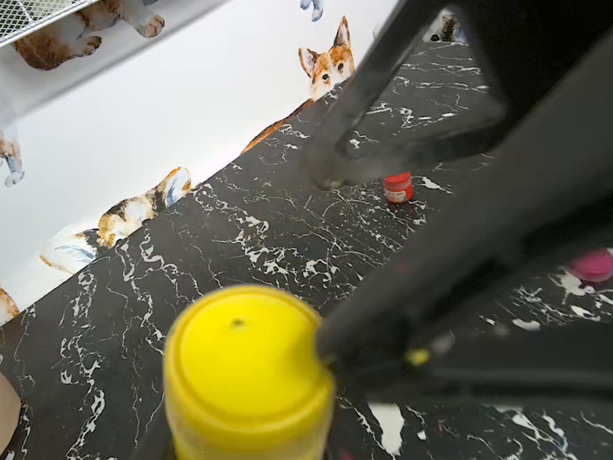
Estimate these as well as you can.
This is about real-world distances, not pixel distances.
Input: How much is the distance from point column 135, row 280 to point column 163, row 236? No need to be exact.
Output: Measured point to point, point column 135, row 280 and point column 163, row 236 are 8 cm apart.
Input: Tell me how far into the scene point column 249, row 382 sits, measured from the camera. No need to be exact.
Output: The range from the camera to point column 249, row 382 is 6 cm.
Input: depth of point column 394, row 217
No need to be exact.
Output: Measured from the camera, point column 394, row 217 is 47 cm away.
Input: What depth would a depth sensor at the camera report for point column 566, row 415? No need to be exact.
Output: The depth of point column 566, row 415 is 30 cm.
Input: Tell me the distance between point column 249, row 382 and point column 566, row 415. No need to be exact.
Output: The direct distance between point column 249, row 382 and point column 566, row 415 works out to 32 cm.
